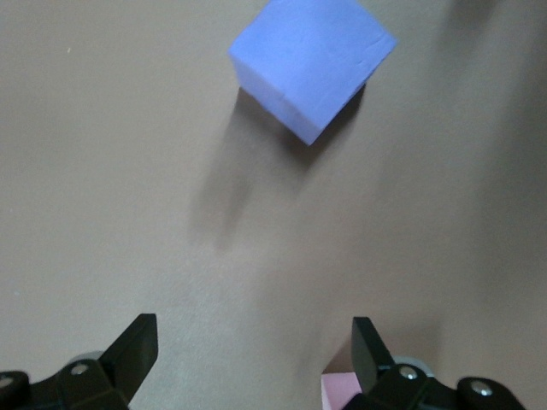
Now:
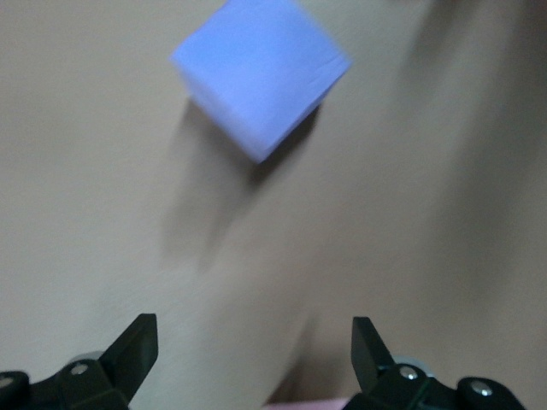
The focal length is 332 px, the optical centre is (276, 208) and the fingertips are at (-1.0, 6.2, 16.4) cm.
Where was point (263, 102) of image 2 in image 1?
[315, 85]
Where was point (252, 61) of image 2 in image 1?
[303, 48]
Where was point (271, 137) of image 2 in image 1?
[322, 118]
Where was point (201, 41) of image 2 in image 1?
[255, 33]
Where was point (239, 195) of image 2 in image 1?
[289, 177]
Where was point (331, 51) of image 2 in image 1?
[377, 32]
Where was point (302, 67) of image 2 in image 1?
[350, 50]
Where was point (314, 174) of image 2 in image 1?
[362, 153]
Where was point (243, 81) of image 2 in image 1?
[295, 67]
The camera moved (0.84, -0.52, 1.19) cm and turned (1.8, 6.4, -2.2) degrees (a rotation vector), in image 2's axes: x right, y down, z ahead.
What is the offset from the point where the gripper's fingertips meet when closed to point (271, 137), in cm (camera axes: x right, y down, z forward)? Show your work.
In image 1: (322, 118)
Lens distortion: small
Without the rotation = (322, 118) rotated by (-1.8, -6.4, 2.2) degrees = (288, 131)
Disparity in x = 288 − 271 = 17 px
Pixels from centre = 288 − 276 = 12 px
Depth = (focal length × move right − pixels from centre × move ahead) ÷ disparity = (332 × 0.84 − 12 × 1.19) ÷ 17 = (278.88 − 14.28) ÷ 17 = 264.6 ÷ 17 = 15.6 cm
Right of the camera = (x − centre x) × depth ÷ focal length = (271 − 276) × 15.6 ÷ 332 = -0.2 cm
Down from the camera = (y − centre y) × depth ÷ focal length = (137 − 208) × 15.6 ÷ 332 = -3.3 cm
Offset = (right, down, depth) − fingertips = (-0.2, -3.3, 15.6) − (-1.0, 6.2, 16.4) = (0.8, -9.5, -0.8) cm
Between the fingers? no
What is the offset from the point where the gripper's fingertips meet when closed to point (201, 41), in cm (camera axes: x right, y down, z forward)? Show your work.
In image 1: (255, 33)
Lens distortion: small
Without the rotation = (255, 33) rotated by (-1.8, -6.4, 2.2) degrees = (225, 43)
Disparity in x = 225 − 201 = 24 px
Pixels from centre = 225 − 276 = -51 px
Depth = (focal length × move right − pixels from centre × move ahead) ÷ disparity = (332 × 0.84 − (-51) × 1.19) ÷ 24 = (278.88 − (-60.69)) ÷ 24 = 339.57 ÷ 24 = 14.1 cm
Right of the camera = (x − centre x) × depth ÷ focal length = (201 − 276) × 14.1 ÷ 332 = -3.2 cm
Down from the camera = (y − centre y) × depth ÷ focal length = (41 − 208) × 14.1 ÷ 332 = -7.1 cm
Offset = (right, down, depth) − fingertips = (-3.2, -7.1, 14.1) − (-1.0, 6.2, 16.4) = (-2.2, -13.3, -2.3) cm
Between the fingers? no
